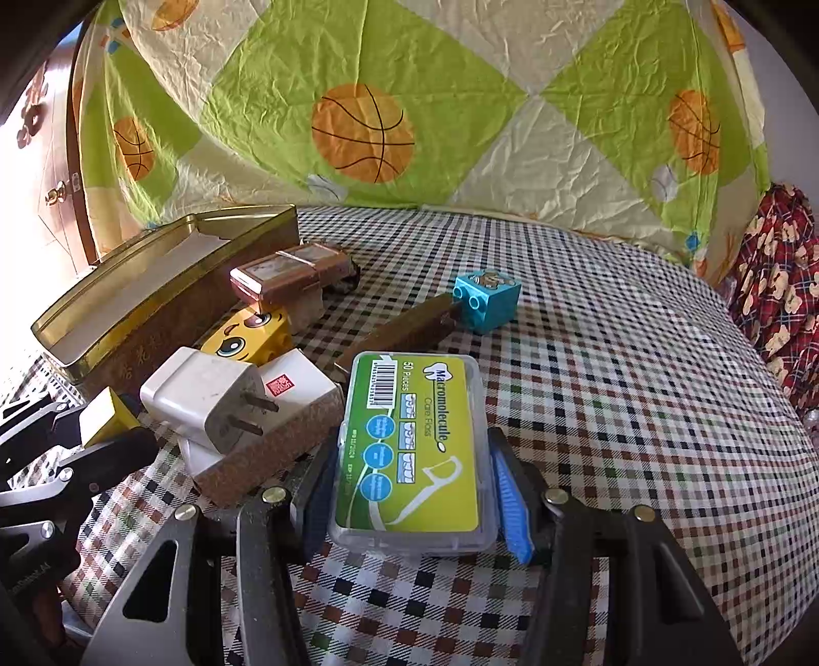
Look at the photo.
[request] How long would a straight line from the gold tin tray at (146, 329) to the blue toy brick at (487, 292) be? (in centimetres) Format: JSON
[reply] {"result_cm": 22.5}
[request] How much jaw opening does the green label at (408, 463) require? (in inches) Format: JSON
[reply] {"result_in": 1.7}
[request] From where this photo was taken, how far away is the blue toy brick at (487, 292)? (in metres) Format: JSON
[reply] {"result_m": 0.198}
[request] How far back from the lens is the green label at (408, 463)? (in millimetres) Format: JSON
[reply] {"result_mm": 94}
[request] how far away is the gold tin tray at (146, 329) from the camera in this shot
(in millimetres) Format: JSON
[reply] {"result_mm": 146}
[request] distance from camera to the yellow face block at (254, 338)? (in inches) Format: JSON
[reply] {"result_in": 5.9}
